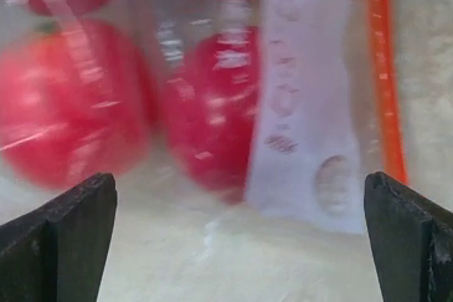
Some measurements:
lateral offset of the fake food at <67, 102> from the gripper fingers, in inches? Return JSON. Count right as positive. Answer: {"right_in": -3}
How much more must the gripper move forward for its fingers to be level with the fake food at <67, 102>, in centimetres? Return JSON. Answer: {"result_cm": 5}
